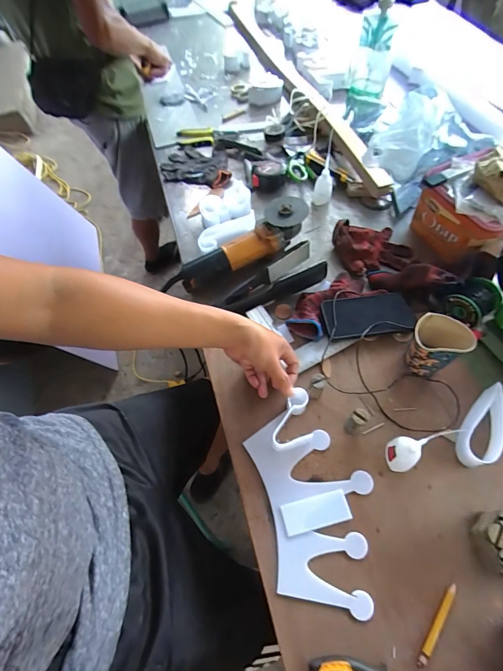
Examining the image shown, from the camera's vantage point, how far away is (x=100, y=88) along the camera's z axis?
88.1cm

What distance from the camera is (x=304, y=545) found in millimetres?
466

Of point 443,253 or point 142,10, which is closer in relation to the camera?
point 443,253

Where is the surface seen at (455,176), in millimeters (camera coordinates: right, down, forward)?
(398, -309, 679)

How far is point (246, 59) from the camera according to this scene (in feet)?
3.456

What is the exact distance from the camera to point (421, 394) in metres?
0.567

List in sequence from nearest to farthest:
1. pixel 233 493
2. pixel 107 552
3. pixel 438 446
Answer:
pixel 107 552 → pixel 438 446 → pixel 233 493

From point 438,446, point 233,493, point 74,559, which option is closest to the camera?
point 74,559

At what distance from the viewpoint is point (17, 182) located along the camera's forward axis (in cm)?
143.4

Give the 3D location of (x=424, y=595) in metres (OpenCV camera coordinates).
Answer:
(0.217, 0.325, 0.436)

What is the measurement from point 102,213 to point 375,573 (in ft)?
6.088

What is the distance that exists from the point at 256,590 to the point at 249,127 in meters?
1.055

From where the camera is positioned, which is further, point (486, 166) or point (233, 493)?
point (233, 493)

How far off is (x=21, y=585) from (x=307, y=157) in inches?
36.75

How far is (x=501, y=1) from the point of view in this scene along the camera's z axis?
189.0 cm

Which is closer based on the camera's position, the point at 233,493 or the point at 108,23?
the point at 108,23

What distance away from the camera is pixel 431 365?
542 millimetres

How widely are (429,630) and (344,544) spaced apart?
12.5 centimetres

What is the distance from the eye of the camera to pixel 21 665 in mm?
292

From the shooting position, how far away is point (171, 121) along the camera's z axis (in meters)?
1.003

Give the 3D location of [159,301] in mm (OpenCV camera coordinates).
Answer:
(-117, -43, 443)

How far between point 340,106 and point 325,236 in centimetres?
50.3

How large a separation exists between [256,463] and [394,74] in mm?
1251
